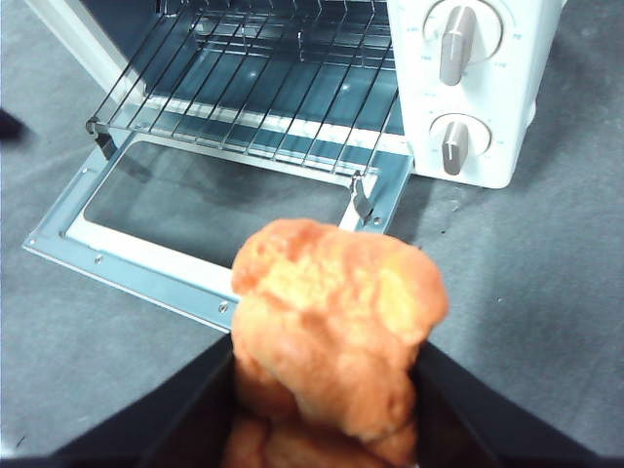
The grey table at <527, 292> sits 0.293 m from the camera.
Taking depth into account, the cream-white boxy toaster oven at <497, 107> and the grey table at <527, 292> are 0.126 m apart.
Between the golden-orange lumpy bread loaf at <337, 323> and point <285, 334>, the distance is 0.012 m.
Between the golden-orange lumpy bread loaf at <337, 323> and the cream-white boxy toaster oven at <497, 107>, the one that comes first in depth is the golden-orange lumpy bread loaf.
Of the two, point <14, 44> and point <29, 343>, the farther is point <14, 44>.
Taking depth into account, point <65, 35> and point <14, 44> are 0.388 m apart.
